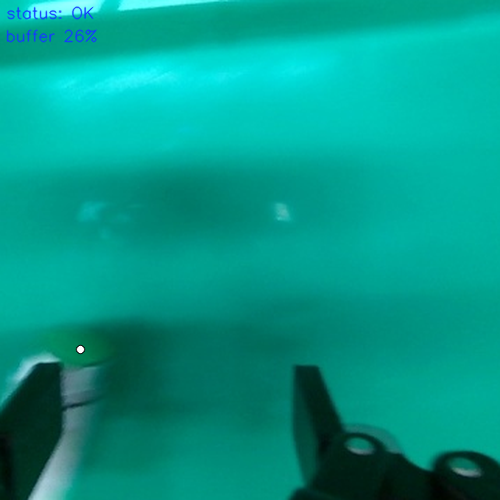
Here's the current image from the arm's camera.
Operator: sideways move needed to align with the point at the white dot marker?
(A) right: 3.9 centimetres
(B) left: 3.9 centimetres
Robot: B
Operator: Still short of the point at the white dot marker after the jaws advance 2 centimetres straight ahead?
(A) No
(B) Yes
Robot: B
